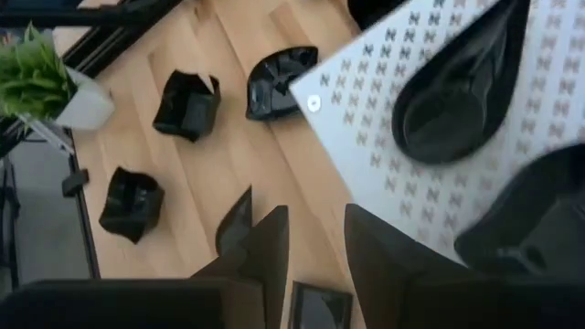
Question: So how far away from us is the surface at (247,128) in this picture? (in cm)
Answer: 37.1 cm

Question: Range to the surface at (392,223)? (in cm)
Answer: 16.0 cm

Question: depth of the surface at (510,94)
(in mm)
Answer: 145 mm

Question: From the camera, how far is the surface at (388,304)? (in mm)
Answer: 70 mm

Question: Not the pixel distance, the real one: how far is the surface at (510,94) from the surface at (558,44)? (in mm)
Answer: 35 mm

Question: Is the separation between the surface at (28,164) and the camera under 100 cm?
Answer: no

